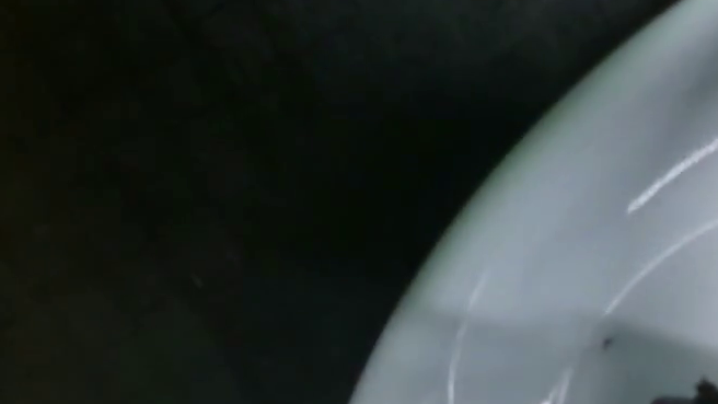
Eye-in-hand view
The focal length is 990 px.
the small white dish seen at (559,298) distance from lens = 5.0 in.
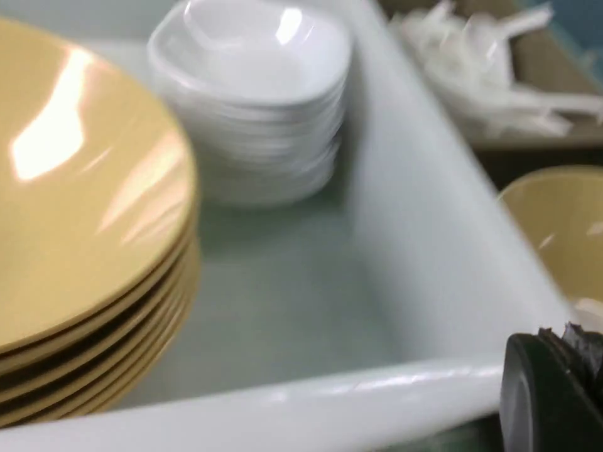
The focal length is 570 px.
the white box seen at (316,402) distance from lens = 8.5 in.
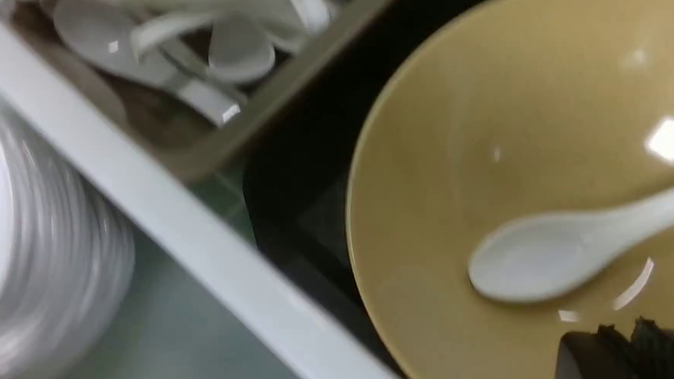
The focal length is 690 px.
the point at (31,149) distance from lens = 11.9 in.
